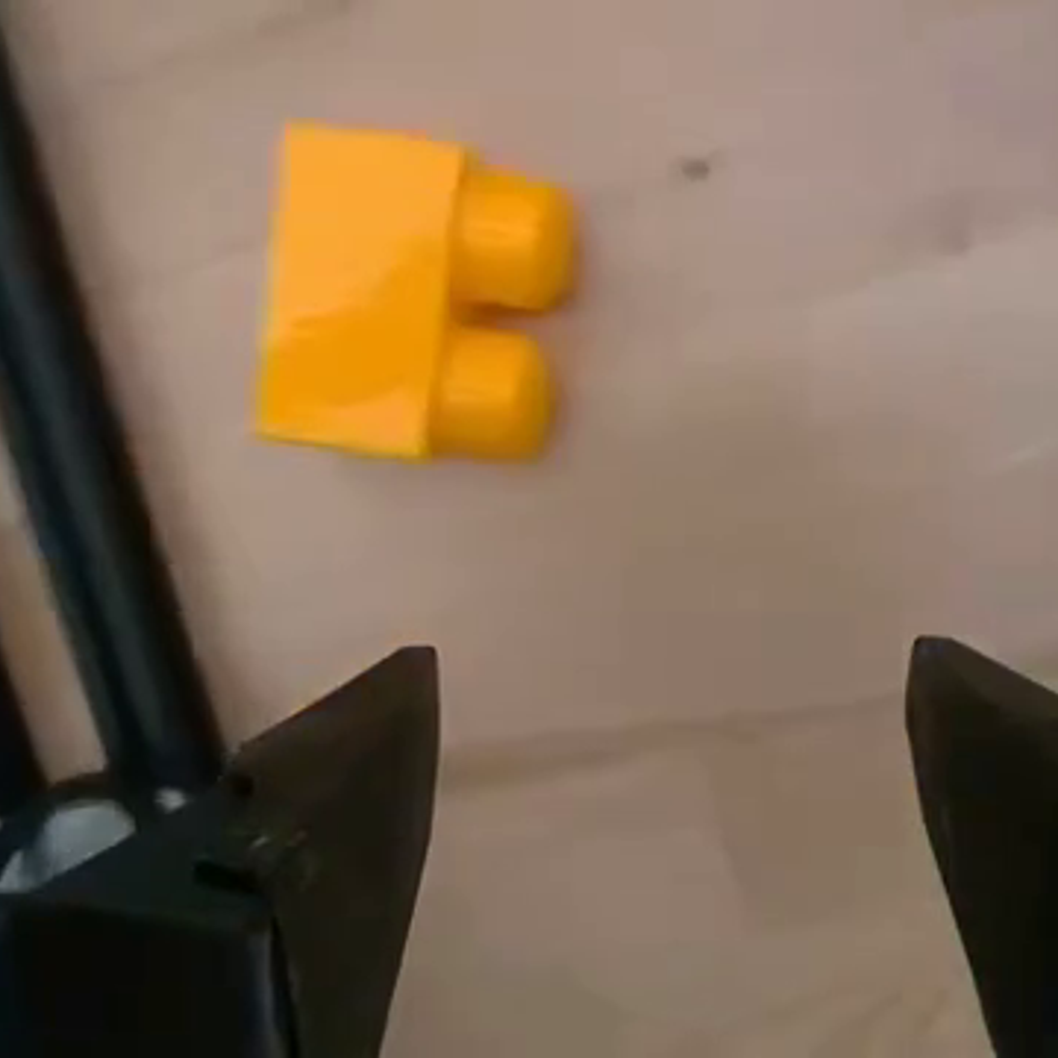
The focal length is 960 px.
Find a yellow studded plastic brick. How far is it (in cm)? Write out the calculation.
Location: (418, 236)
Opposite edges: (402, 457), (433, 141)
Apparent size = √((433 − 402)² + (457 − 141)²) = 318 px
Real size ≈ 6.2 cm
Distance = focal length × real size / apparent size = 960 × 6.2 / 318 = 18.7 cm
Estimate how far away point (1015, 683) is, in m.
0.093
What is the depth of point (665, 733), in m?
0.227
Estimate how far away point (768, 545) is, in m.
0.216
